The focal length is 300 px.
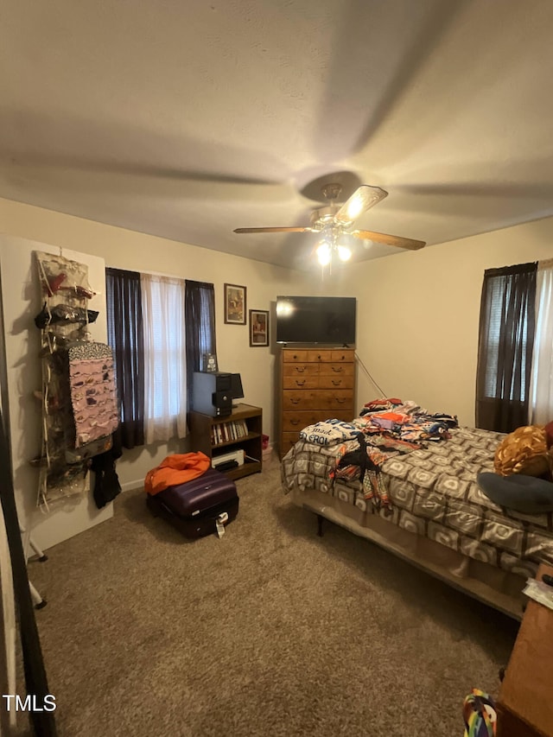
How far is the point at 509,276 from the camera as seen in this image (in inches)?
110

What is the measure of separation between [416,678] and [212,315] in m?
3.20

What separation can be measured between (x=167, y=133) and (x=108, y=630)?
2562mm

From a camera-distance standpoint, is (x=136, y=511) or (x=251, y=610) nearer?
(x=251, y=610)

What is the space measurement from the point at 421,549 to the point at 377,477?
1.41ft

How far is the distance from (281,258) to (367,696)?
149 inches

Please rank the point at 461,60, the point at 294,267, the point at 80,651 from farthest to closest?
the point at 294,267 → the point at 80,651 → the point at 461,60

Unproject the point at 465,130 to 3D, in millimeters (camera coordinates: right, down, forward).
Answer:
(951, -1201, 1517)

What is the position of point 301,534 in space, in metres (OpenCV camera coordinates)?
(0.19, 1.27, 2.31)

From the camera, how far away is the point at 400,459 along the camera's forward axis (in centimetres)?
195

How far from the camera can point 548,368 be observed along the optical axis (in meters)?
2.62

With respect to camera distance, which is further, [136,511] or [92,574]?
[136,511]

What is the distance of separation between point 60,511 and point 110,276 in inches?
76.2

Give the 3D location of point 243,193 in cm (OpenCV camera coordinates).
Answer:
(-24, -127, 219)

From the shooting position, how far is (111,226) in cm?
274

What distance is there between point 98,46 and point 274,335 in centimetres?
323

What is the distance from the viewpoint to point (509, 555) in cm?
138

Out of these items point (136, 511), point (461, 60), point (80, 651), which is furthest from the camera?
point (136, 511)

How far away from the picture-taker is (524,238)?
2732 mm

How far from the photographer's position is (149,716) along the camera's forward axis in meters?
1.19

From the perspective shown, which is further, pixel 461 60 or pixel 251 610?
pixel 251 610

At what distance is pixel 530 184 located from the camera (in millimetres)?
2047

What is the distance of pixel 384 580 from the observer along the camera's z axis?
73.7 inches
